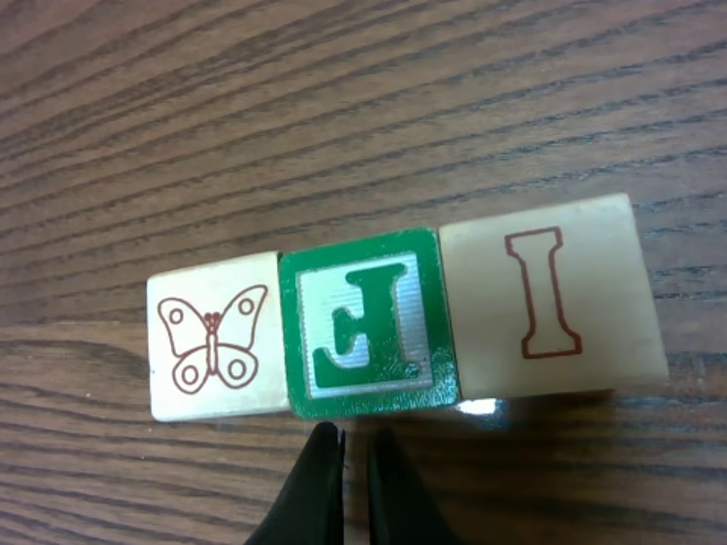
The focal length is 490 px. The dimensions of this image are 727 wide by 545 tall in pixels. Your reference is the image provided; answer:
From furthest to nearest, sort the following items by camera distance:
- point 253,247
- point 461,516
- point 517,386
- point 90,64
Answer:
1. point 90,64
2. point 253,247
3. point 461,516
4. point 517,386

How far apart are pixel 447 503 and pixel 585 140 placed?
8.4cm

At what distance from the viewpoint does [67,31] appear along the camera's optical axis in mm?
163

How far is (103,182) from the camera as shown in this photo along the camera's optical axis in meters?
0.15

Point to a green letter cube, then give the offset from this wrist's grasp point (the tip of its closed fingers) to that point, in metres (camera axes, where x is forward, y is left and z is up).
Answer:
(367,321), offset (-0.011, 0.000, 0.026)

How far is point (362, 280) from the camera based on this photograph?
8.5cm

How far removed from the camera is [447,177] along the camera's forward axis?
0.12 metres

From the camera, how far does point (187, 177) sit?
0.14 m

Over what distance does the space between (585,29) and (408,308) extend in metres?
0.08

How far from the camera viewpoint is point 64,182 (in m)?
0.15

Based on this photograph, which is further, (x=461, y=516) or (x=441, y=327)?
(x=461, y=516)

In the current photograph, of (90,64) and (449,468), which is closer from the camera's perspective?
(449,468)

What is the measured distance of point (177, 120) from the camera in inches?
5.62

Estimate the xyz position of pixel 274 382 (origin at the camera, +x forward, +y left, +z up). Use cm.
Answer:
(8.8, 1.6, -2.0)

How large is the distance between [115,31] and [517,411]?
16.3 centimetres

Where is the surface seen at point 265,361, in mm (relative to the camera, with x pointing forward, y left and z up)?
(90, 18, -16)

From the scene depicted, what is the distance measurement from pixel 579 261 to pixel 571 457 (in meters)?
0.05

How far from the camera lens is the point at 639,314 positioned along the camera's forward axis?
0.233 ft

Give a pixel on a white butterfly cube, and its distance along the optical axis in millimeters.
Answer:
(209, 347), 94 millimeters
